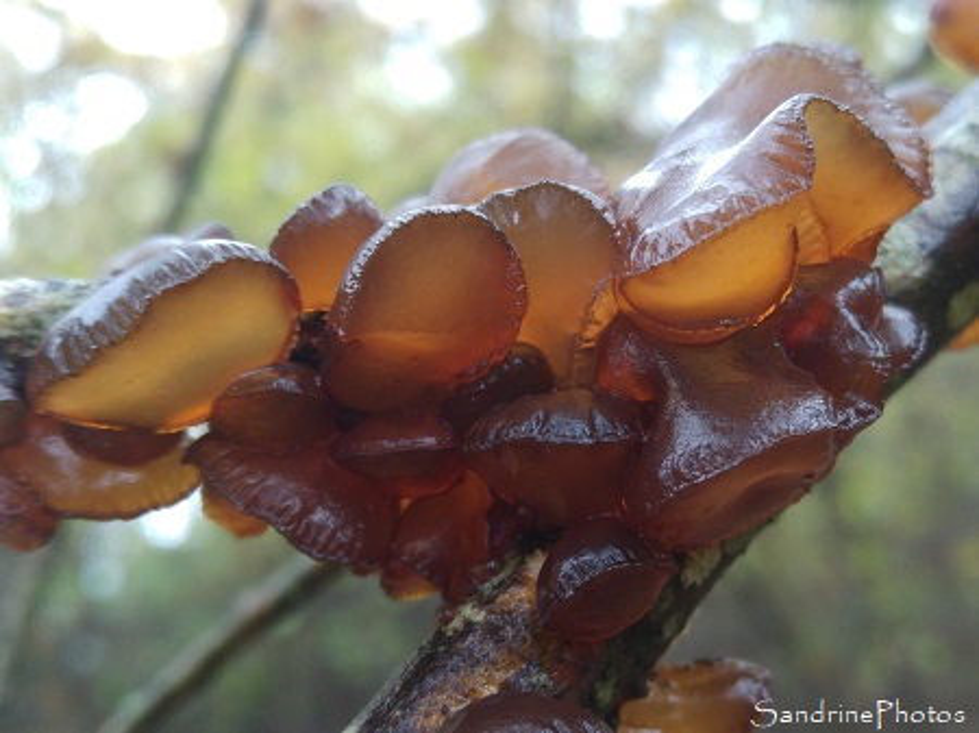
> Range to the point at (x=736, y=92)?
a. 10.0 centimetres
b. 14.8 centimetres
b
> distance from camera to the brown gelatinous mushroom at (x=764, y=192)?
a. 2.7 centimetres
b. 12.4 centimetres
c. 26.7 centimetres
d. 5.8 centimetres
b
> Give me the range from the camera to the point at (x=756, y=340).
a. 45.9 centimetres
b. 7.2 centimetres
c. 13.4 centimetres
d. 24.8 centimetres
c
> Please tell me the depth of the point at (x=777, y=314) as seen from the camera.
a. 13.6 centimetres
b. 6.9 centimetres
a
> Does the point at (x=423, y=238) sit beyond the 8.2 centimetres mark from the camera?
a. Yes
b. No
a
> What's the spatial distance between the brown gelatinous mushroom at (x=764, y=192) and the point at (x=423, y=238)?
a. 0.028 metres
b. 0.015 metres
a
